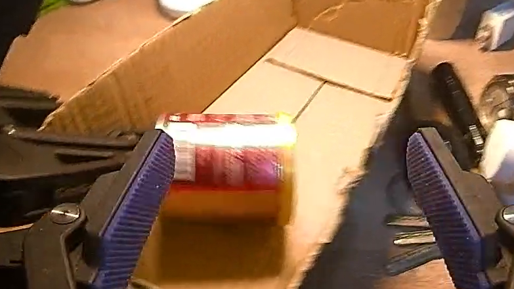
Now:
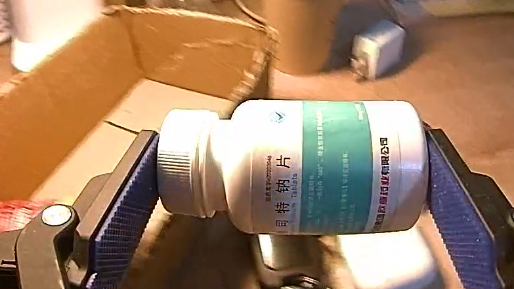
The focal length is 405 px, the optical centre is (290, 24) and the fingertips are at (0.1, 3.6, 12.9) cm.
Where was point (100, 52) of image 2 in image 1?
out of view
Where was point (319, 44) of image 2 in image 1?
[453, 14]
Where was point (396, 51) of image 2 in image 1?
[513, 29]
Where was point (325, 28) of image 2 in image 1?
[462, 0]
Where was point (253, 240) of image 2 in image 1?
[408, 165]
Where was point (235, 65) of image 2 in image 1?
[394, 20]
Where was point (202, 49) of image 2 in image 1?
[363, 3]
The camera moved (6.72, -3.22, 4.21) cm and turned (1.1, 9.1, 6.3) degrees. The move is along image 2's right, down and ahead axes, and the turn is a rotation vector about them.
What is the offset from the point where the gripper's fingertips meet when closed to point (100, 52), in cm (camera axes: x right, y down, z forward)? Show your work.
In image 1: out of view, so can't triangulate
Depth ≈ 26.3 cm
Right of the camera ≈ -13.5 cm
Down from the camera ≈ 1.9 cm
From the fingertips = (right, down, depth) − fingertips = (-13.5, 1.9, 26.3) − (0.1, 3.6, 12.9) = (-13.6, -1.7, 13.4) cm
Between the fingers? no
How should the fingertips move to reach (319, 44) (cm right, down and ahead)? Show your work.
In image 1: (453, 14)
Lens distortion: too large to triangulate
Depth ≈ 32.1 cm
Right of the camera = (x − centre x) × depth ÷ focal length = (319 − 290) × 32.1 ÷ 405 = 2.3 cm
Down from the camera = (y − centre y) × depth ÷ focal length = (44 − 24) × 32.1 ÷ 405 = 1.6 cm
From the fingertips = (right, down, depth) − fingertips = (2.3, 1.6, 32.1) − (0.1, 3.6, 12.9) = (2.2, -2.0, 19.2) cm
Between the fingers? no
